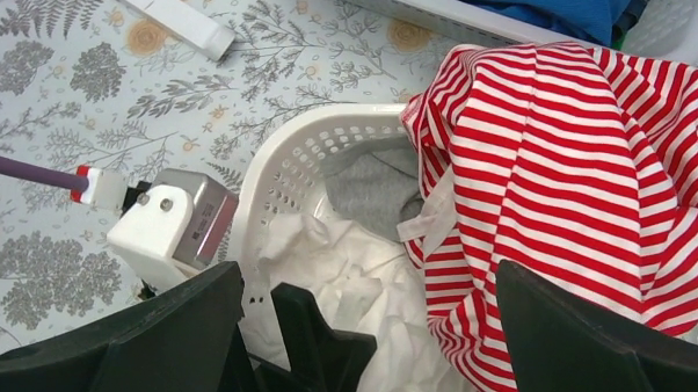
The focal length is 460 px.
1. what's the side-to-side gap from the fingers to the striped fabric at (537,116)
Right 79 mm
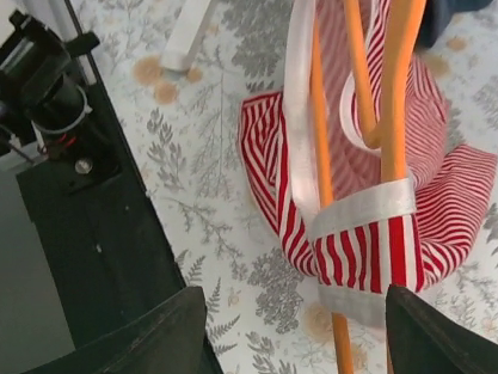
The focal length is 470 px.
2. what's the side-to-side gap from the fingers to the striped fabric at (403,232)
Right 38 mm
